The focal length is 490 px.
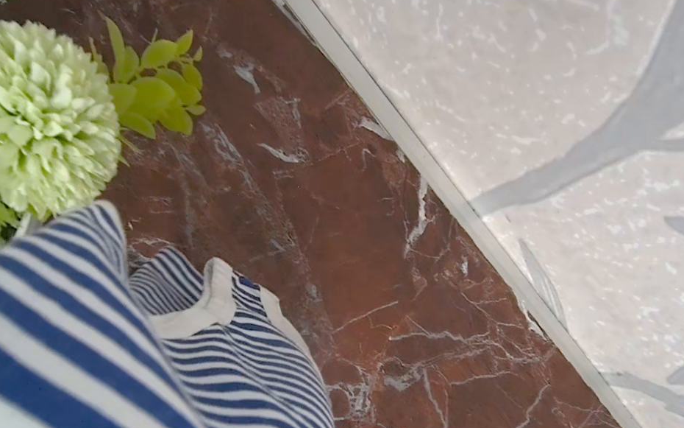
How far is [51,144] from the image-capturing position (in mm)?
168

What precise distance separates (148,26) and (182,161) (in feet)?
0.305

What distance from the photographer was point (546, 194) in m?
0.400

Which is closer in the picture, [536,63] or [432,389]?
[536,63]

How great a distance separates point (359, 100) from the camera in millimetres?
416

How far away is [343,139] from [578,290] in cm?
23.9

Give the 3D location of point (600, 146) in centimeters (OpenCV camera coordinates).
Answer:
(17.0, -4.0, 34.6)

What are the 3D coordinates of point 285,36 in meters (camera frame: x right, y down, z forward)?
(-0.045, -0.127, 0.401)

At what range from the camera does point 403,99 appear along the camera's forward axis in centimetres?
43.8

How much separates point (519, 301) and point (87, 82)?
37.6 cm

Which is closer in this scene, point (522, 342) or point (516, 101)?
point (516, 101)

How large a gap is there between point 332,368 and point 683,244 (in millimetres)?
252

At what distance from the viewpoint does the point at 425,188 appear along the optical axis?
422 millimetres

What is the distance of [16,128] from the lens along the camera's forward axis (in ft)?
0.536

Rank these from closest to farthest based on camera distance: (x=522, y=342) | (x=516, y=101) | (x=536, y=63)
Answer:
(x=536, y=63) → (x=516, y=101) → (x=522, y=342)

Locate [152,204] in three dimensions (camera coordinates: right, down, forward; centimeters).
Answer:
(-12.9, -0.5, 33.1)

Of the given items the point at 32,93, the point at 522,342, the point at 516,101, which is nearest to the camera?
the point at 32,93

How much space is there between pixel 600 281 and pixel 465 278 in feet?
0.357

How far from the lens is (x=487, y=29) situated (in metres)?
0.350

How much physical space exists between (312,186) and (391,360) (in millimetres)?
139

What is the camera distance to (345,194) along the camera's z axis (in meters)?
0.391

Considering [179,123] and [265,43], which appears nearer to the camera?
[179,123]

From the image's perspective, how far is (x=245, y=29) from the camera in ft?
1.271
